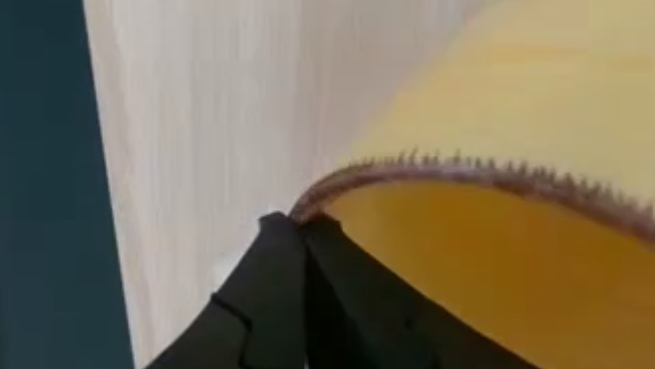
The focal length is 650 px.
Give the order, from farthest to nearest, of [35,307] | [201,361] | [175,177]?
1. [35,307]
2. [175,177]
3. [201,361]

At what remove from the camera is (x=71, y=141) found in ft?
0.843

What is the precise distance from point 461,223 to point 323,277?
0.188 feet

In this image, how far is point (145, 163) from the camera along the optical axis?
0.678 feet

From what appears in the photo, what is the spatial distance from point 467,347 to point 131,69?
6.28 inches

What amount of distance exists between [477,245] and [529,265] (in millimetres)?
11

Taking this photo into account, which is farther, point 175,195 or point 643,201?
point 175,195

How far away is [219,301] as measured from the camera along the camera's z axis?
7.5 centimetres

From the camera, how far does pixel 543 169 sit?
82mm

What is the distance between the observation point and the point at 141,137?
0.669 ft

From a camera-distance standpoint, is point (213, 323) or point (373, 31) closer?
point (213, 323)

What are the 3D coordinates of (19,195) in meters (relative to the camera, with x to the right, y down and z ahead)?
(-0.134, 0.005, 0.269)

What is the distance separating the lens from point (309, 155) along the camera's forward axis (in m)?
0.199

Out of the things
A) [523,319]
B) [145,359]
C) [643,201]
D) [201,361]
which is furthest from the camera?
[145,359]

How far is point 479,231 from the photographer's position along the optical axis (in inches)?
5.34

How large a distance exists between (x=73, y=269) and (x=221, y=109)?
12.5cm

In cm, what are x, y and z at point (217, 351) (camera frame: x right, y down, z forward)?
(-1.1, 1.6, 6.4)

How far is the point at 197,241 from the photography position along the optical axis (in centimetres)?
21.2

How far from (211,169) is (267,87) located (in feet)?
0.107

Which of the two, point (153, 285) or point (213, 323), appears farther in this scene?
point (153, 285)

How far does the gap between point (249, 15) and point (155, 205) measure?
0.070 meters

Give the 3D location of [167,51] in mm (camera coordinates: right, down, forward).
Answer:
(-50, -41, 195)

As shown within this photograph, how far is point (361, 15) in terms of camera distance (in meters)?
0.185
